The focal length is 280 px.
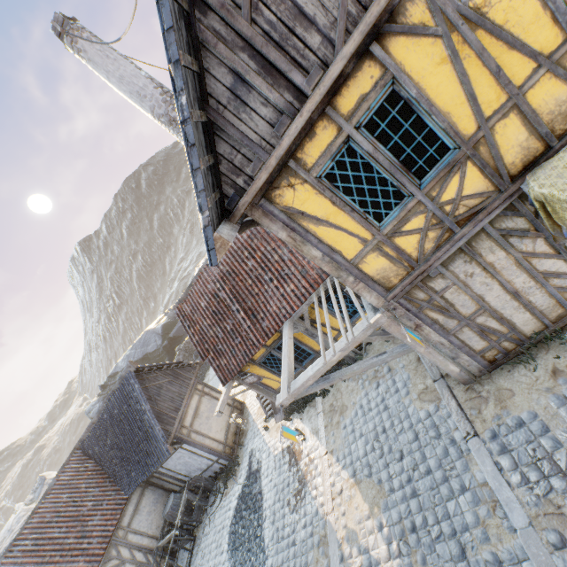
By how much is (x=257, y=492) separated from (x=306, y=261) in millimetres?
8433

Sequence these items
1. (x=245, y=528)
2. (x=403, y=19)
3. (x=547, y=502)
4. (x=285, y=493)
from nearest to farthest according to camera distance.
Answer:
(x=403, y=19)
(x=547, y=502)
(x=285, y=493)
(x=245, y=528)

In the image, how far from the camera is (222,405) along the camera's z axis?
31.3 feet

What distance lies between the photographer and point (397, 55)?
3.36 metres

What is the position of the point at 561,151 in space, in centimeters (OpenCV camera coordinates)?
(353, -167, 360)

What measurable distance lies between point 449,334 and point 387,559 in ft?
15.0

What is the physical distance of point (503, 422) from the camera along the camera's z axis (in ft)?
17.1

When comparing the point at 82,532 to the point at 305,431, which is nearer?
the point at 305,431

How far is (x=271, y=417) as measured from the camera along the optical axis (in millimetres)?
12117

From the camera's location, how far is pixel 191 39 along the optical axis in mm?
3076

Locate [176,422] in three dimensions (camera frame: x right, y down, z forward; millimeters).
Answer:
(-4610, 5987, 12242)

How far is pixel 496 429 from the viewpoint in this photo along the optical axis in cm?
525

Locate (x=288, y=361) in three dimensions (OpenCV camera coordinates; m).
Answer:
(0.12, 1.96, 7.09)

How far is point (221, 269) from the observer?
10133mm

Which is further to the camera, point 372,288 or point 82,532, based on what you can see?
point 82,532

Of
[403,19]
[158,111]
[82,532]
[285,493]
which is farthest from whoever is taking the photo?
[82,532]

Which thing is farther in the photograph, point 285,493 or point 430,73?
point 285,493

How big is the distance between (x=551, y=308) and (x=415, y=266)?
9.10 feet

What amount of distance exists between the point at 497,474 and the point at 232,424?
11.5m

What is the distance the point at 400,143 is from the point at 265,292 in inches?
244

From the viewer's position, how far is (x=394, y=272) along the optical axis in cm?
478

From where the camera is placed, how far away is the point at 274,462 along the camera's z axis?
1023 centimetres

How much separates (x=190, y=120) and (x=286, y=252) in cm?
595
